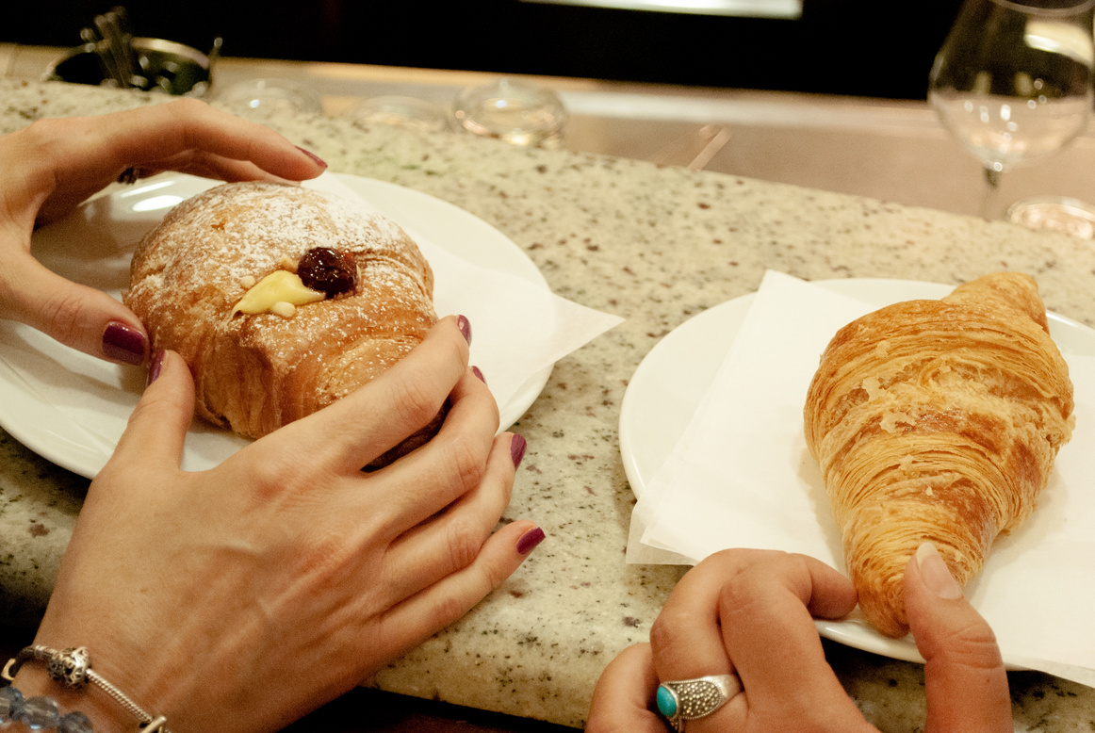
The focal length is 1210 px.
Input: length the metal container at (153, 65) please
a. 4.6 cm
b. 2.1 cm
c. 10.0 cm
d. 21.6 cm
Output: c.
